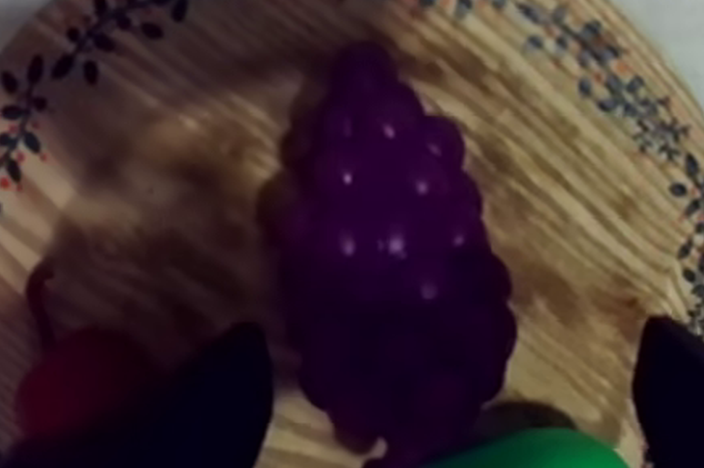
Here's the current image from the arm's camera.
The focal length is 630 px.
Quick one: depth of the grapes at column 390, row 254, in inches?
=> ~6.3 in
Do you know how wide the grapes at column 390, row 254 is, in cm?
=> ~6.1 cm
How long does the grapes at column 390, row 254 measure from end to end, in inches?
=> ~4.1 in
